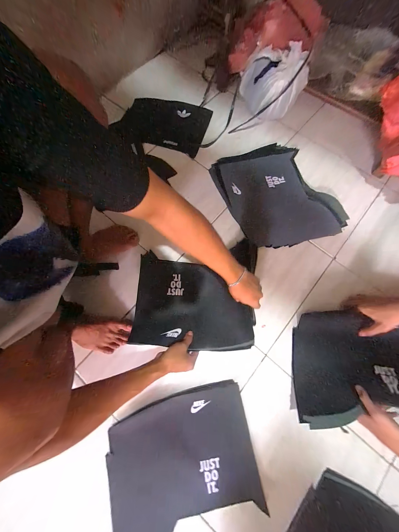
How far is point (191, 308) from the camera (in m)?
0.516
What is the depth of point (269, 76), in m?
0.634
